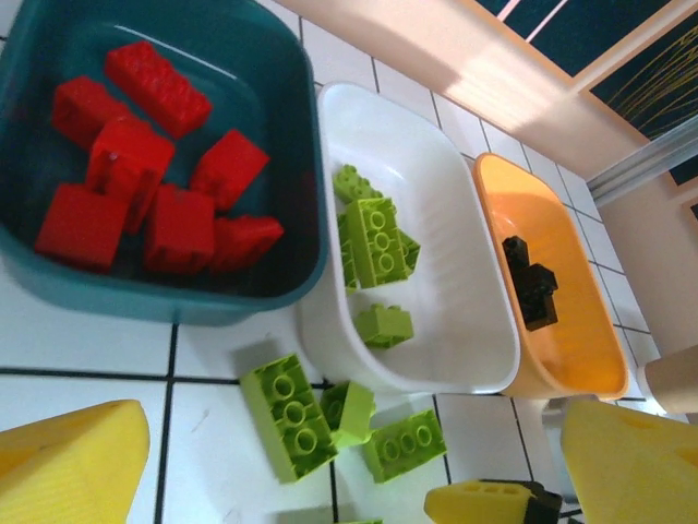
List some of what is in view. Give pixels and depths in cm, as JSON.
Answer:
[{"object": "white tray", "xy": [464, 278], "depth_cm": 36.8}]

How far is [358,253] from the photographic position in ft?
1.032

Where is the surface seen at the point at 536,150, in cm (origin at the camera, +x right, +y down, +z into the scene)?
(31.8, -19.2, 72.2)

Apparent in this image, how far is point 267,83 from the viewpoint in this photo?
0.346 metres

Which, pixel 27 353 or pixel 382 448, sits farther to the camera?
pixel 382 448

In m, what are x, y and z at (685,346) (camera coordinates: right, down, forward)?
(0.529, 0.128, 0.667)

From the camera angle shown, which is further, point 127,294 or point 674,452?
point 127,294

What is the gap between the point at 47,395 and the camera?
0.198 meters

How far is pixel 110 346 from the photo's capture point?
0.222m

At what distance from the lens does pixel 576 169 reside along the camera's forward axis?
2.551ft

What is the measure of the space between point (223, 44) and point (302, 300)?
20.9cm

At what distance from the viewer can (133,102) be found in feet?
0.954

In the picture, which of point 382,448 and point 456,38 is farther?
point 456,38

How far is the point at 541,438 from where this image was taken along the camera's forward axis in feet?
1.286

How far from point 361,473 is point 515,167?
347mm

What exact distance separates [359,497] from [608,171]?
0.771m

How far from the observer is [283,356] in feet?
0.908

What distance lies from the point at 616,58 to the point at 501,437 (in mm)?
527
